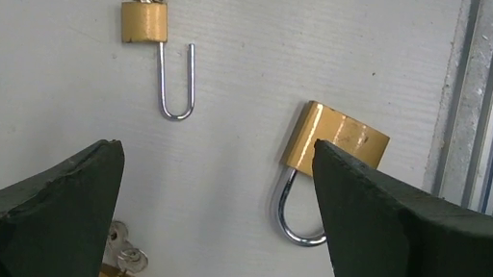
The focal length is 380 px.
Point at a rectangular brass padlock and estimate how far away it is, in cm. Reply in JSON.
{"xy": [144, 18], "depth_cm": 24.5}
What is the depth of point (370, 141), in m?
0.269
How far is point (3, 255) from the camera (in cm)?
7.0
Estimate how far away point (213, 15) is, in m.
0.266
